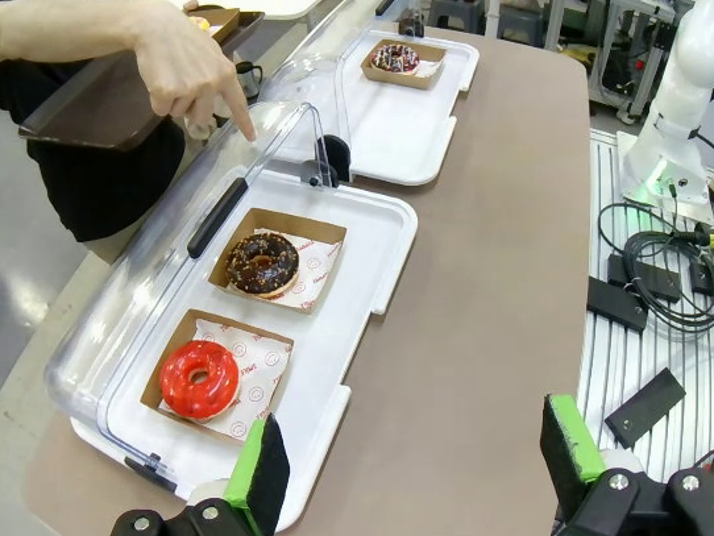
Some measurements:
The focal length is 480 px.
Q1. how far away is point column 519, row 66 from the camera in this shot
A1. approximately 919 millimetres

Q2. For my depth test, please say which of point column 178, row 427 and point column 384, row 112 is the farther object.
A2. point column 384, row 112

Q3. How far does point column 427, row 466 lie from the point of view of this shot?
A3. approximately 470 millimetres

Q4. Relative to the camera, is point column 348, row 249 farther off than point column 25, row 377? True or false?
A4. false

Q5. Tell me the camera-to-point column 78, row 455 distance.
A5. approximately 475 millimetres

